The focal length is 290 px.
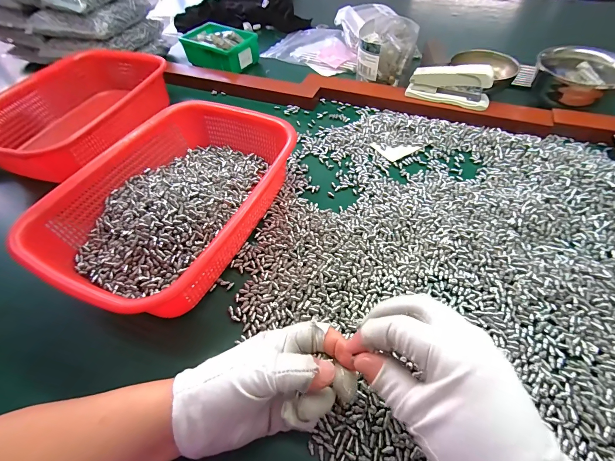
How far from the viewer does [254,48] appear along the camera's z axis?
612 millimetres

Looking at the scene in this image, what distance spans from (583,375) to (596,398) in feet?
0.06

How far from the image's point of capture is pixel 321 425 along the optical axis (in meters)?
0.23

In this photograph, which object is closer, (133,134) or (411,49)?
(133,134)

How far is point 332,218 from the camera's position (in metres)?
0.35

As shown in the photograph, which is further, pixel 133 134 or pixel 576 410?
pixel 133 134

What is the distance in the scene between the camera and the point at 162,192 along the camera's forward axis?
340 millimetres

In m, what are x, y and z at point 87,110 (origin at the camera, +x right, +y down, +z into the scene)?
(-0.430, -0.234, 0.567)

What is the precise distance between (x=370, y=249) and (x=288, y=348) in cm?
15.7

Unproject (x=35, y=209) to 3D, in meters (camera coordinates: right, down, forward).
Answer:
(-0.278, -0.021, 0.296)

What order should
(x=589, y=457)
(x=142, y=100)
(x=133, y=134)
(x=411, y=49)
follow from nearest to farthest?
(x=589, y=457), (x=133, y=134), (x=142, y=100), (x=411, y=49)

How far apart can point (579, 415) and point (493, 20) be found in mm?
829

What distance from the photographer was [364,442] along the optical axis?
22.6cm

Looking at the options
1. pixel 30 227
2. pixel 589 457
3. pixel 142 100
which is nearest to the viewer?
pixel 589 457

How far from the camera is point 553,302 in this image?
28.4 centimetres

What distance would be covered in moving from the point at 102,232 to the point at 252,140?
22.5cm

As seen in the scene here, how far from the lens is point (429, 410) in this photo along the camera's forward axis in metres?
0.16

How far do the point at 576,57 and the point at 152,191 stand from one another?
0.65 m

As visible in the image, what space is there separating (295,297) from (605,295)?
0.30 meters

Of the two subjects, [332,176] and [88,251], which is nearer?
[88,251]

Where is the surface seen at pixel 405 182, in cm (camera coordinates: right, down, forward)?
(13.4, -6.6, 39.6)

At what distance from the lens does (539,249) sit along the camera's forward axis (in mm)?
323

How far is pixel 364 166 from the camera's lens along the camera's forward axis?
0.42m
